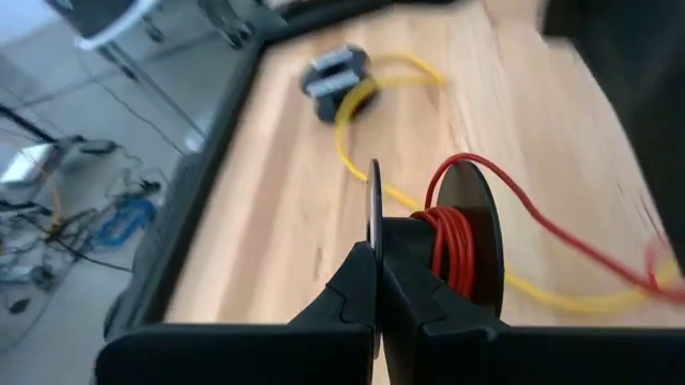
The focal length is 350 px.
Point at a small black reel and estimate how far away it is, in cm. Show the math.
Position in the image: (338, 70)
Edges: (314, 101), (358, 48)
Apparent size = sqrt((358 - 314)^2 + (101 - 48)^2) = 69 px
True size ≈ 6.6 cm
Distance = focal length * true size / apparent size = 350 * 6.6 / 69 = 33.5 cm
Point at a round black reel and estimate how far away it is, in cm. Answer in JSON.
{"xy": [465, 194], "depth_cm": 12.6}
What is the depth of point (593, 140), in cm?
21.8
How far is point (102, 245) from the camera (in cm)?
164.9
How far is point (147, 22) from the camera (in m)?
3.389
